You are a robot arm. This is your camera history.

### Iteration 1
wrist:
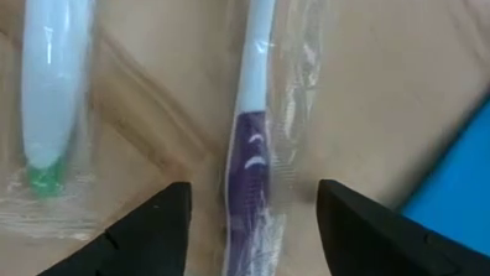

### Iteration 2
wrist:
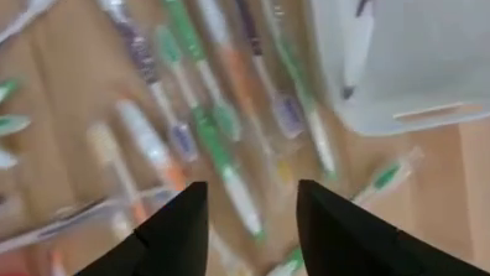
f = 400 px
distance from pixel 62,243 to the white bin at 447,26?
339 millimetres.

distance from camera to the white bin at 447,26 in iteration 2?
299 millimetres.

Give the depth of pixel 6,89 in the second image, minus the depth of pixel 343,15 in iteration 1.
200 millimetres.

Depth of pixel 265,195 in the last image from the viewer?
317 millimetres.

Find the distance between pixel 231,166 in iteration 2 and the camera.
311 millimetres.

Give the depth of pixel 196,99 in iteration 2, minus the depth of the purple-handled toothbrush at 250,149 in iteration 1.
211 millimetres.

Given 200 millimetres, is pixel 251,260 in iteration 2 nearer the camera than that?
No.

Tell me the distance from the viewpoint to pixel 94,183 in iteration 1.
93 millimetres.

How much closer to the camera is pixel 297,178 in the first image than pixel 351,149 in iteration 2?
218 millimetres.

